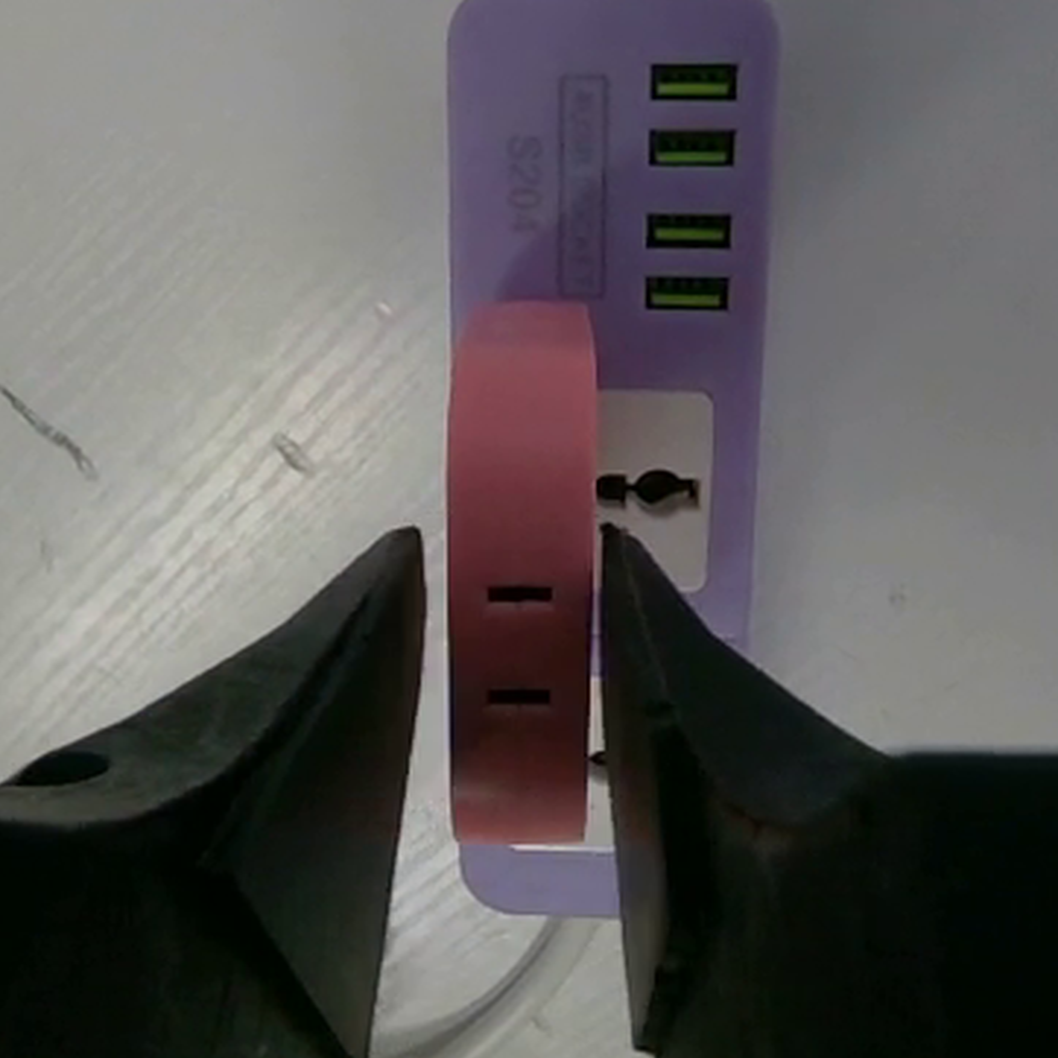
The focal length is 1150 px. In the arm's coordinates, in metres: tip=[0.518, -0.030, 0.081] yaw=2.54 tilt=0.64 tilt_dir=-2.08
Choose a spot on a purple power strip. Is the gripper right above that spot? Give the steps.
Purple power strip: pixel (562, 59)
Spot straight below the gripper: (508, 560)
Error right in the image ≈ 0.005 m
Error up in the image ≈ 0.064 m
Image right, in the arm's axes = (cos(yaw), sin(yaw)) = (cos(2.54), sin(2.54)) = (-0.824, 0.566)
Image up, in the arm's axes = (-sin(yaw), cos(yaw)) = (-0.566, -0.824)
Move = error right · image right + error up · image up = 0.005 · (-0.824, 0.566) + 0.064 · (-0.566, -0.824) = (-0.040, -0.050) m
Goal = tip + move = (0.518, -0.030) + (-0.040, -0.050) = (0.478, -0.080) m
Distance to move = √((-0.040)² + (-0.050)²) = 0.064 m
Lined up (within 0.02 m)? 0.064 ≥ 0.02, so no
